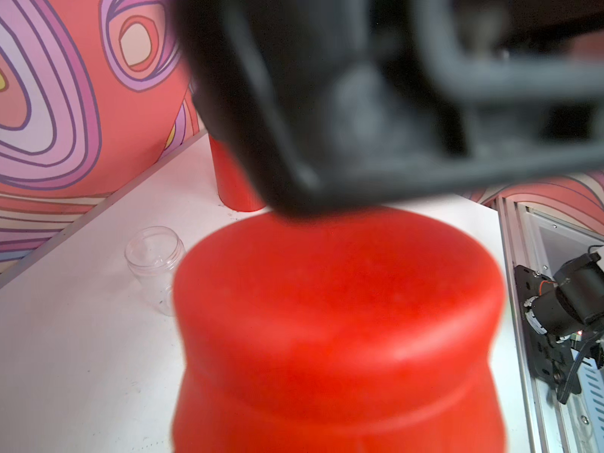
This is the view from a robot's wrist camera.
Operator: From the camera's point of view, is the surface at 73,68 more than 60 cm away?
Robot: no
Operator: What distance separates the surface at 38,102 from the camera in centimetres? No need to be exact. Tell me briefly.
Robot: 36 cm.
Operator: Is the surface at 541,392 at less than 70 cm from the camera?
Robot: yes
Operator: How much distance separates the camera from the surface at 87,165 in centimetres? No need to be exact. Tell me briefly.
Robot: Roughly 44 cm from the viewpoint.
Operator: Depth reading at the surface at 505,264 in centimetres? No need to be exact. Tell me briefly.
Robot: 48 cm, roughly.
Operator: Give me the range from the camera to the surface at 128,191. Measure in centimetres. No need to be exact. Tell me briefly.
Robot: 50 cm or so.
